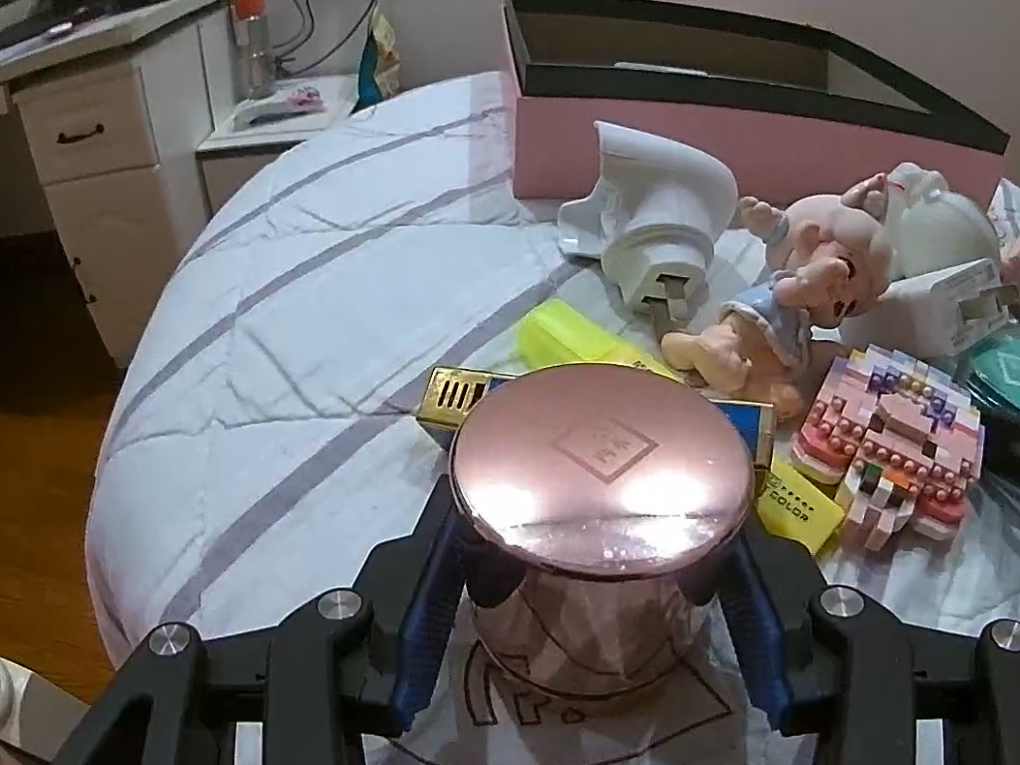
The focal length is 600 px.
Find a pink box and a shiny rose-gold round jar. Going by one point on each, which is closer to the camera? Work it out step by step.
Pink box: at (807, 110), depth ~ 24.6 cm
Shiny rose-gold round jar: at (602, 482), depth ~ 8.0 cm
Depths: 8.0 < 24.6
Closer to the camera: shiny rose-gold round jar
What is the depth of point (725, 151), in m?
0.254
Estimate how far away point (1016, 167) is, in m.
1.672
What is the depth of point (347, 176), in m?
0.253
